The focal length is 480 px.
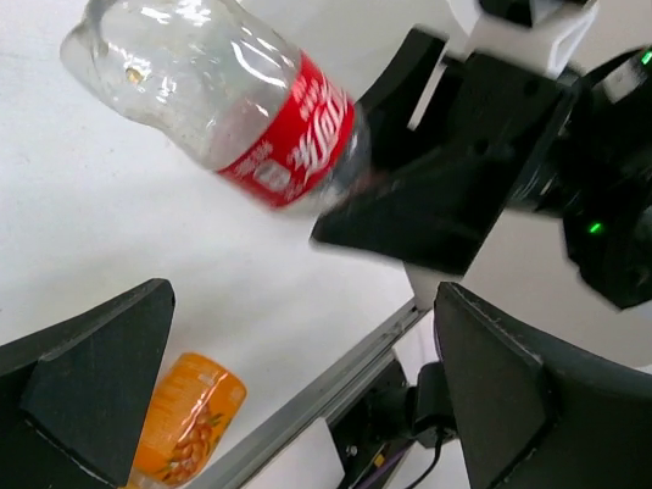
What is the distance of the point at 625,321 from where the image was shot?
671 millimetres

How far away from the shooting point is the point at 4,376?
7.4cm

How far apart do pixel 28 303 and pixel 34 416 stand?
0.304 metres

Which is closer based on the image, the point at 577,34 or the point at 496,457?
the point at 496,457

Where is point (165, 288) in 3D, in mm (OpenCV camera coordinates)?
(-50, 14, 148)

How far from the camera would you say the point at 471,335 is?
0.376 ft

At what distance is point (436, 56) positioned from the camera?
0.858 ft

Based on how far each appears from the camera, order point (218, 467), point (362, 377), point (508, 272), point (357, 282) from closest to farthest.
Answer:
point (218, 467)
point (362, 377)
point (357, 282)
point (508, 272)

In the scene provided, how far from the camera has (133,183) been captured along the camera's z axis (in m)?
0.435

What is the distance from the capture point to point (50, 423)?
8.4 cm

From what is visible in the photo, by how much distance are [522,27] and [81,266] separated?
34.5cm

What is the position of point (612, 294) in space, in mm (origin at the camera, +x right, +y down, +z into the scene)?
(179, 31, 300)

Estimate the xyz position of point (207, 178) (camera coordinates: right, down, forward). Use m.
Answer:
(-0.127, -0.071, 0.511)

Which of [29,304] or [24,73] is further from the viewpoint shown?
[24,73]

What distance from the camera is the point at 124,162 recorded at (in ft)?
1.423

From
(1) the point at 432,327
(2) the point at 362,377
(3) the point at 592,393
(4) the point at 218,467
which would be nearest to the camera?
(3) the point at 592,393

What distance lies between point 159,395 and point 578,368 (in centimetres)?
32.5

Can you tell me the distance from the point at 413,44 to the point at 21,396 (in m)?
0.253

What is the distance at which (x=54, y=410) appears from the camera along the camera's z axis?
0.085 metres

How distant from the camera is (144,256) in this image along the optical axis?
421 millimetres

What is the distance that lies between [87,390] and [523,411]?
8.5 centimetres

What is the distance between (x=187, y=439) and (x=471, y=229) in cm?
24.8

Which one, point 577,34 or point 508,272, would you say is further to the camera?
point 508,272
